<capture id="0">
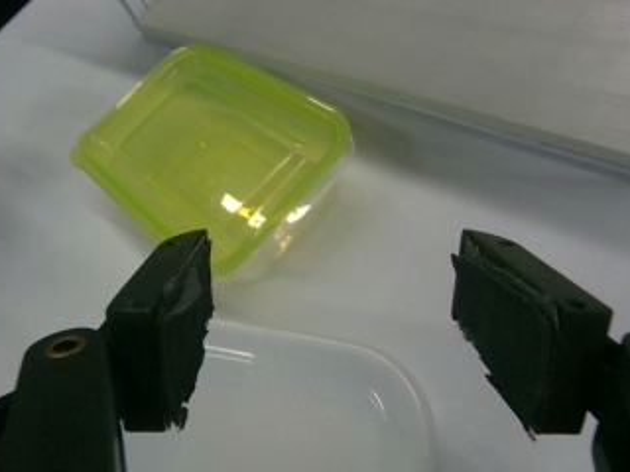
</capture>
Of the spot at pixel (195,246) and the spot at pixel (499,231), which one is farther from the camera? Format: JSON {"value": "spot at pixel (499,231)"}
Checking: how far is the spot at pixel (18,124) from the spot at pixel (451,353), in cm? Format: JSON {"value_cm": 39.3}
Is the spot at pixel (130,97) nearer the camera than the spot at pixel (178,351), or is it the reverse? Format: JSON {"value": "spot at pixel (178,351)"}
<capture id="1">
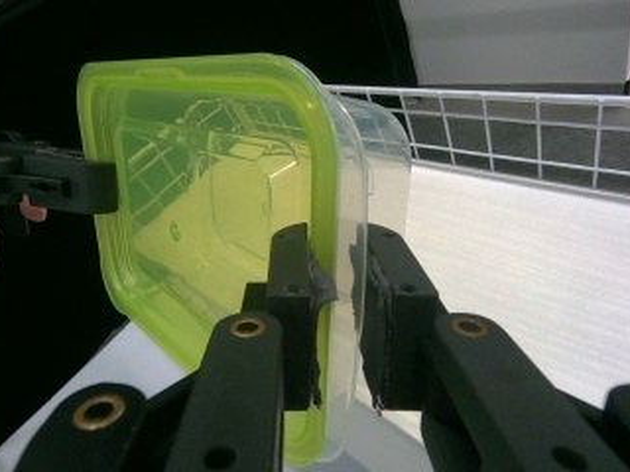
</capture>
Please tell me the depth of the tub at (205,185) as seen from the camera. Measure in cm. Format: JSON {"value_cm": 17.6}
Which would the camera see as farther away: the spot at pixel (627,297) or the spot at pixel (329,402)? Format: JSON {"value": "spot at pixel (627,297)"}
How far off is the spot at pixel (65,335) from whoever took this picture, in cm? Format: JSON {"value_cm": 123.0}
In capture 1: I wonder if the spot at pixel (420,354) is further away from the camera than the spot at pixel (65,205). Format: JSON {"value": false}
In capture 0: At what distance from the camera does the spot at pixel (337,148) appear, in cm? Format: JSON {"value_cm": 20.9}
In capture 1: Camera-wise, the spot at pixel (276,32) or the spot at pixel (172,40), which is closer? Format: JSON {"value": "spot at pixel (172,40)"}
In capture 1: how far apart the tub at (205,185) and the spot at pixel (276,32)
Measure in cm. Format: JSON {"value_cm": 133.4}
